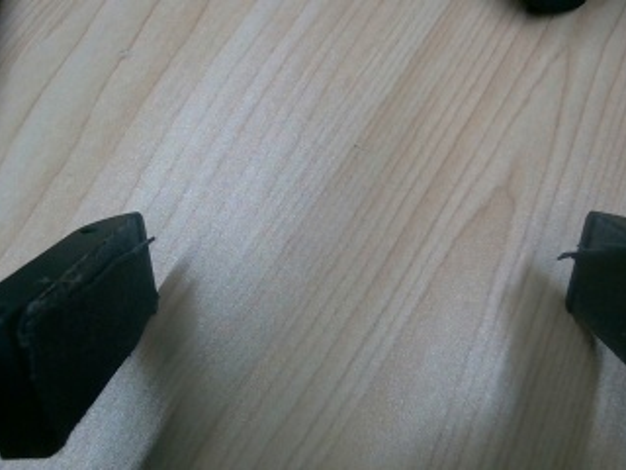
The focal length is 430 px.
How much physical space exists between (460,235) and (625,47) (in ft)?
0.278

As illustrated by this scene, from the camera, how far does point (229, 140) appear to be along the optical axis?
116 mm

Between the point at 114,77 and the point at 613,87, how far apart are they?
0.145 metres

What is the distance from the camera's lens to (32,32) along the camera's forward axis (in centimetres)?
13.4

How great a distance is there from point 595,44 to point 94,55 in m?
0.152

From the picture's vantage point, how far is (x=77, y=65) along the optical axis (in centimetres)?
12.8

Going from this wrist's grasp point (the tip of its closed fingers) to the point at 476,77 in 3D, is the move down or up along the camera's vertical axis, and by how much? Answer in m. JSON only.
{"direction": "up", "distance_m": 0.048}

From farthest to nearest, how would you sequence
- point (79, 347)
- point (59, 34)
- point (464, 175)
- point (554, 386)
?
point (59, 34) > point (464, 175) > point (554, 386) > point (79, 347)

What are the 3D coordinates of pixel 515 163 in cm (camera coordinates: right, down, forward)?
(5.4, -1.9, 11.0)

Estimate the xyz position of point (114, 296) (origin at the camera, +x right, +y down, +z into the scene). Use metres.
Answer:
(-0.033, 0.010, 0.072)

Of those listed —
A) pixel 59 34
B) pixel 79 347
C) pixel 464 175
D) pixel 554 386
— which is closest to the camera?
pixel 79 347

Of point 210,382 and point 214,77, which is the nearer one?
point 210,382

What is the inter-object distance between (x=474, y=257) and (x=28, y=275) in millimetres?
89

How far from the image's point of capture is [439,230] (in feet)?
0.341

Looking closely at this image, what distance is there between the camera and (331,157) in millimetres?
113

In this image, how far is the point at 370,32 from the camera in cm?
13.0

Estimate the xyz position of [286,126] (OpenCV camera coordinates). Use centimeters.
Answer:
(-0.7, -3.0, 11.7)

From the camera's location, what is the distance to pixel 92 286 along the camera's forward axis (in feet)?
0.218

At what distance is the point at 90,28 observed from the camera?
134 millimetres

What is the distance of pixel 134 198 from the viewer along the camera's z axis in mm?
110

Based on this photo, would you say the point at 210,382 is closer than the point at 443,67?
Yes

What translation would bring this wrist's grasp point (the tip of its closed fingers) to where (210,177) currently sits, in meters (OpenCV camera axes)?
(-0.041, -0.017, 0.001)

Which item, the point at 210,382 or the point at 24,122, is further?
the point at 24,122

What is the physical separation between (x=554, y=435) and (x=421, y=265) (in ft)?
0.147

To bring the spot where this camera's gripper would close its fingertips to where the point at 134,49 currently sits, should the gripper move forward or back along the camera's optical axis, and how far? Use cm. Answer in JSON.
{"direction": "forward", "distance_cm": 1.9}

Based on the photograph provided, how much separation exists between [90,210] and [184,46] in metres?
0.058

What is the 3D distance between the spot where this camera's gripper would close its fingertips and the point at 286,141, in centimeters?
3.5
